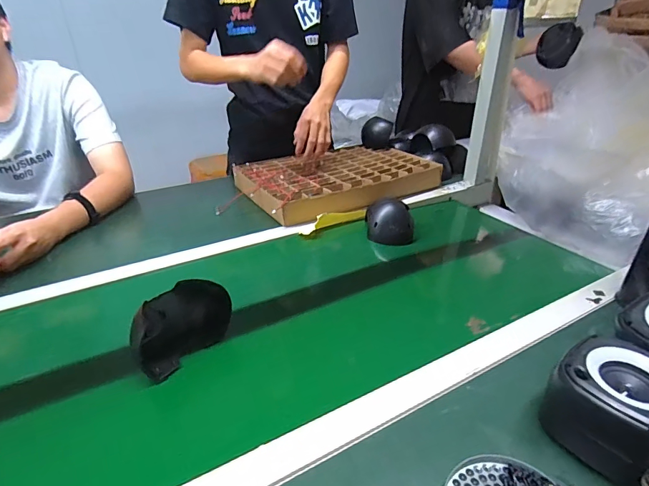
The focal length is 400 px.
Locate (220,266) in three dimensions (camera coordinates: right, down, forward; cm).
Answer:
(-31.1, 7.2, 118.5)

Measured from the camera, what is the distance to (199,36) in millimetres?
949

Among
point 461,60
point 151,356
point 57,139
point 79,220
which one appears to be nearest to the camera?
point 151,356

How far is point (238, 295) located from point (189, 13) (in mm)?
759

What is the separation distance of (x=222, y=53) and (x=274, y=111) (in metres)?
0.211

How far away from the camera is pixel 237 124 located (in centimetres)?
105.8

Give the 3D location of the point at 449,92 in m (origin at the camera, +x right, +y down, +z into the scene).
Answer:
(0.388, -0.470, 1.248)

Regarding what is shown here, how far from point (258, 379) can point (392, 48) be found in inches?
65.86

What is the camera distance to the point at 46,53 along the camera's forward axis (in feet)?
5.975

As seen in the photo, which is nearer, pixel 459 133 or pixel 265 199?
pixel 265 199

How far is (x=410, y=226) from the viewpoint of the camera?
780 mm

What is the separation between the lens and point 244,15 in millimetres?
928

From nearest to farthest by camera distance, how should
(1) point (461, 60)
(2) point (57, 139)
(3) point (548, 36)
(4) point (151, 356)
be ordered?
1. (4) point (151, 356)
2. (2) point (57, 139)
3. (1) point (461, 60)
4. (3) point (548, 36)

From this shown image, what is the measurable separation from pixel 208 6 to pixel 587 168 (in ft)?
3.192

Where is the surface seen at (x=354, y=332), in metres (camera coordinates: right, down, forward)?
(0.087, 0.263, 1.164)

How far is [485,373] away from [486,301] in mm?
655

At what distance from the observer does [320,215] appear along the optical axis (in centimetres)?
79.3

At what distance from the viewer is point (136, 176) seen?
7.178 feet

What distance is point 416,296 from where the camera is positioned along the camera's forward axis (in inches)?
43.70

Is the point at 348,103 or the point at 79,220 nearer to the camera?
the point at 79,220

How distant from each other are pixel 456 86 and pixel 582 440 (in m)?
1.098

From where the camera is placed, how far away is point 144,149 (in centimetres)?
216.4

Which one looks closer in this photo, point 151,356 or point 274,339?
point 151,356
